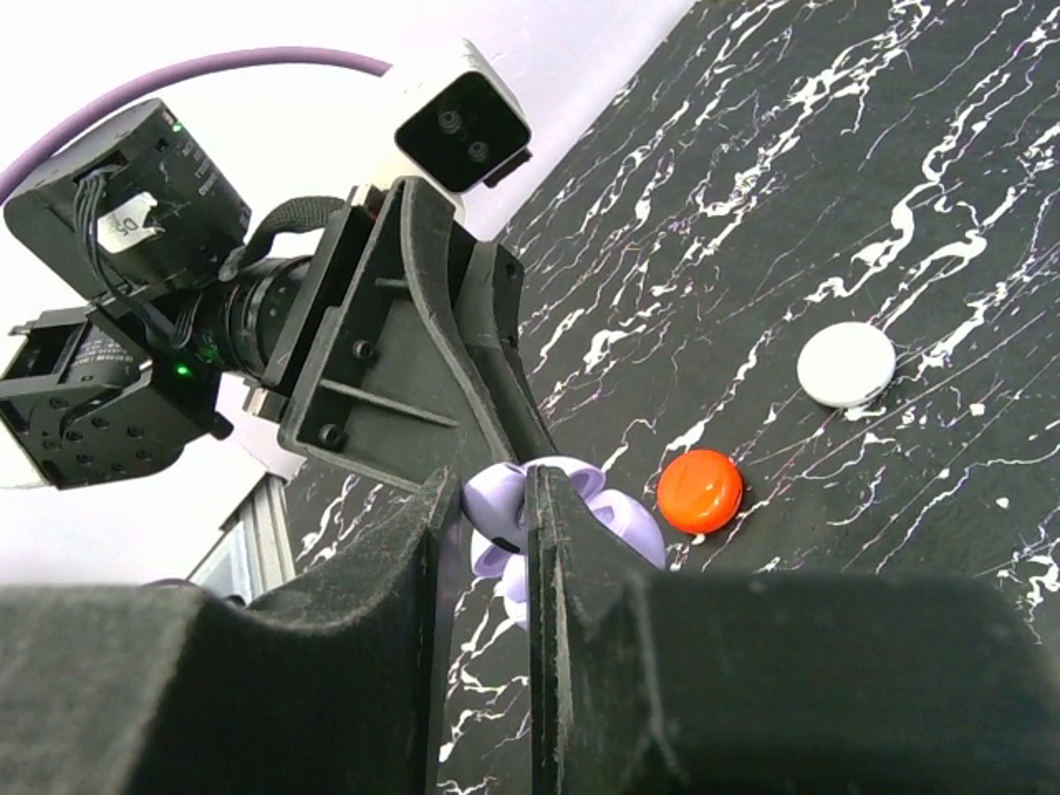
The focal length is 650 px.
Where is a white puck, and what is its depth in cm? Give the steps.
Location: (848, 360)
Endpoints: (797, 364), (895, 364)
Span in the image = 895 - 797 = 98 px
Real span ~ 5.0 cm
Distance from the camera = focal length * real span / span in the image = 650 * 5.0 / 98 = 33.2 cm
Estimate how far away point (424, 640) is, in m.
0.072
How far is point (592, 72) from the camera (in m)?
0.703
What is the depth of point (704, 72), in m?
0.606
